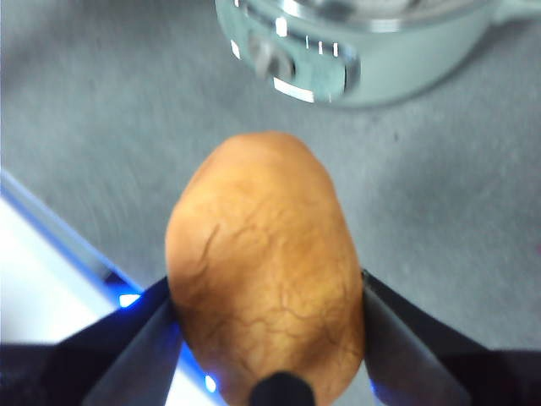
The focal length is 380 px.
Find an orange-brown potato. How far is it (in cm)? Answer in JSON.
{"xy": [266, 280], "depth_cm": 8.9}
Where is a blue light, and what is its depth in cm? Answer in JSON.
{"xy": [51, 280], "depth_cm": 35.9}
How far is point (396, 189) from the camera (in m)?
0.349
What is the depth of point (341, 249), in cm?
10.0
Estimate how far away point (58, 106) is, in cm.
37.9
